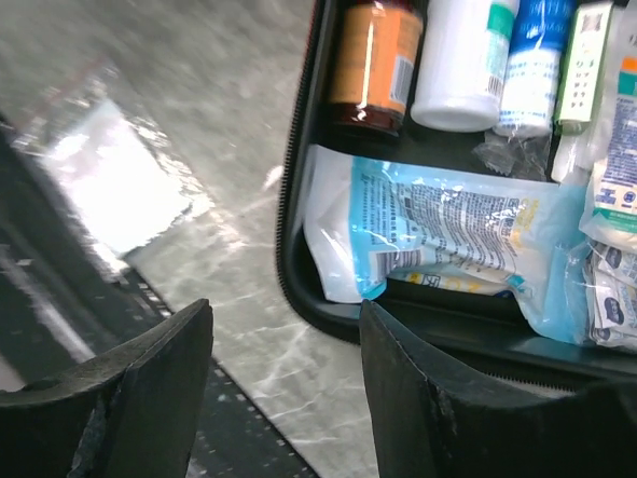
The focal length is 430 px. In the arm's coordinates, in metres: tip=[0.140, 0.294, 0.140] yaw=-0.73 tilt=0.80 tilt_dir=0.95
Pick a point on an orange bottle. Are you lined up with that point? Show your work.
Orange bottle: at (382, 31)
Where the gripper would land if it went straight down: (302, 288)
Error right in the image: about 0.037 m
Error up in the image: about 0.126 m
Image right, in the arm's axes = (cos(yaw), sin(yaw)) = (cos(-0.73), sin(-0.73)) = (0.745, -0.667)
Image up, in the arm's axes = (-sin(yaw), cos(yaw)) = (0.667, 0.745)
Move = error right * image right + error up * image up = 0.037 * (0.745, -0.667) + 0.126 * (0.667, 0.745) = (0.112, 0.069) m
Goal = tip + move = (0.140, 0.294) + (0.112, 0.069) = (0.252, 0.363) m
Length of the move = sqrt(0.112^2 + 0.069^2) = 0.132 m
Lined up (within 0.02 m)? 0.132 >= 0.02, so no
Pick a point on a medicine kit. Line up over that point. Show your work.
Medicine kit: at (403, 216)
Where the gripper would land if it went straight down: (302, 288)
Error right in the image: about 0.051 m
Error up in the image: about 0.033 m
Image right, in the arm's axes = (cos(yaw), sin(yaw)) = (cos(-0.73), sin(-0.73)) = (0.745, -0.667)
Image up, in the arm's axes = (-sin(yaw), cos(yaw)) = (0.667, 0.745)
Move = error right * image right + error up * image up = 0.051 * (0.745, -0.667) + 0.033 * (0.667, 0.745) = (0.060, -0.009) m
Goal = tip + move = (0.140, 0.294) + (0.060, -0.009) = (0.200, 0.285) m
Length of the move = sqrt(0.060^2 + (-0.009)^2) = 0.061 m
Already lined up (within 0.02 m)? 0.061 >= 0.02, so no
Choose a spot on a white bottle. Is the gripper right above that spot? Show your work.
White bottle: at (460, 80)
Where the gripper would land if it went straight down: (302, 288)
Error right in the image: about 0.077 m
Error up in the image: about 0.103 m
Image right, in the arm's axes = (cos(yaw), sin(yaw)) = (cos(-0.73), sin(-0.73)) = (0.745, -0.667)
Image up, in the arm's axes = (-sin(yaw), cos(yaw)) = (0.667, 0.745)
Move = error right * image right + error up * image up = 0.077 * (0.745, -0.667) + 0.103 * (0.667, 0.745) = (0.126, 0.025) m
Goal = tip + move = (0.140, 0.294) + (0.126, 0.025) = (0.266, 0.319) m
Length of the move = sqrt(0.126^2 + 0.025^2) = 0.128 m
Lined up (within 0.02 m)? 0.128 >= 0.02, so no
